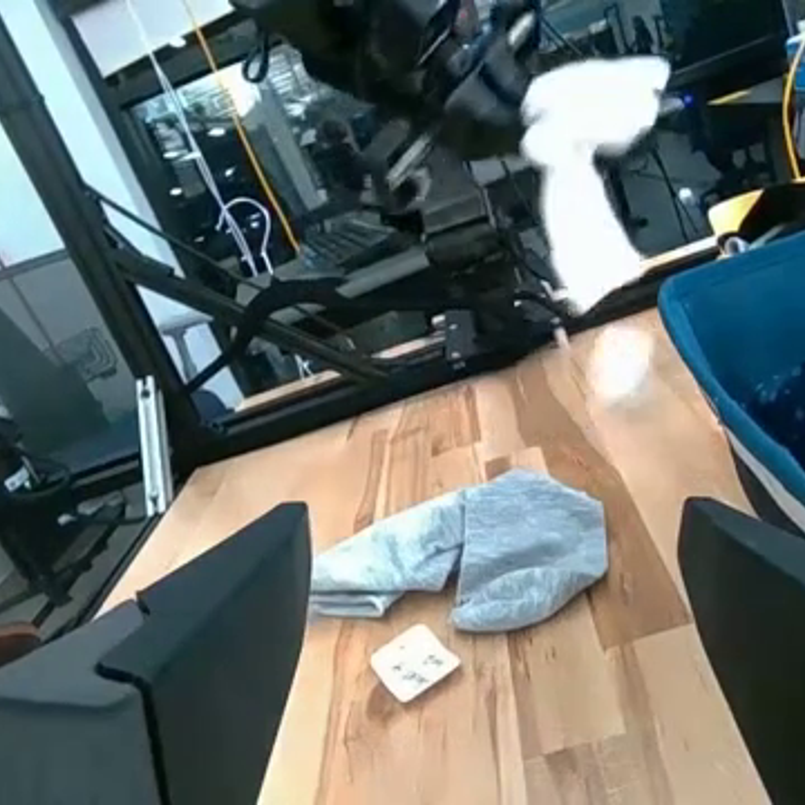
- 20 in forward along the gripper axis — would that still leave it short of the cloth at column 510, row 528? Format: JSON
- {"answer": false}
